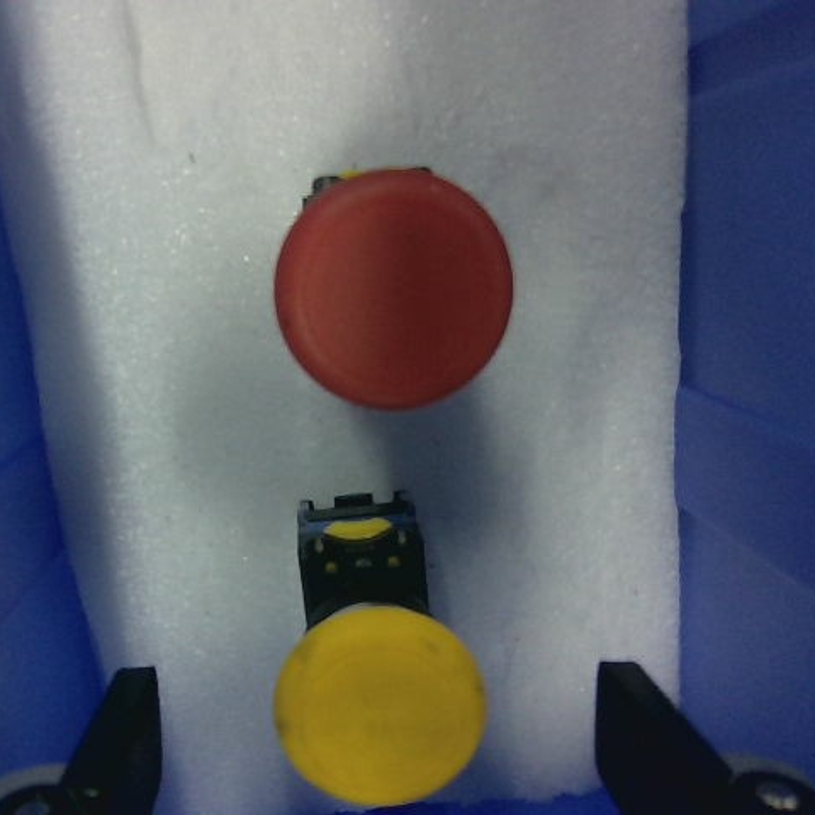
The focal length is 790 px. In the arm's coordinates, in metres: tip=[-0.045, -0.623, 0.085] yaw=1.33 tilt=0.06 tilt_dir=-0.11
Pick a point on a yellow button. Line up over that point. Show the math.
Yellow button: pixel (377, 705)
Going straight down, the gripper lands at: (372, 692)
Gap right in the picture ≈ 0.000 m
Gap up in the picture ≈ 0.010 m
Picture right, in the arm's axes = (cos(yaw), sin(yaw)) = (cos(1.33), sin(1.33)) = (0.238, 0.971)
Picture up, in the arm's axes = (-sin(yaw), cos(yaw)) = (-0.971, 0.238)
Move = gap right × picture right + gap up × picture up = 0.000 × (0.238, 0.971) + 0.010 × (-0.971, 0.238) = (-0.010, 0.002) m
Goal = tip + move = (-0.045, -0.623) + (-0.010, 0.002) = (-0.055, -0.621) m
Distance to move = √((-0.010)² + 0.002²) = 0.010 m
Already lined up (within 0.02 m)? 0.010 < 0.02, so yes
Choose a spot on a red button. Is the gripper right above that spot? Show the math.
Red button: pixel (391, 309)
Going straight down, the gripper lands at: (372, 692)
Gap right in the picture ≈ 0.002 m
Gap up in the picture ≈ 0.079 m
Picture right, in the arm's axes = (cos(yaw), sin(yaw)) = (cos(1.33), sin(1.33)) = (0.238, 0.971)
Picture up, in the arm's axes = (-sin(yaw), cos(yaw)) = (-0.971, 0.238)
Move = gap right × picture right + gap up × picture up = 0.002 × (0.238, 0.971) + 0.079 × (-0.971, 0.238) = (-0.076, 0.021) m
Goal = tip + move = (-0.045, -0.623) + (-0.076, 0.021) = (-0.121, -0.602) m
Distance to move = √((-0.076)² + 0.021²) = 0.079 m
Lined up (within 0.02 m)? 0.079 ≥ 0.02, so no
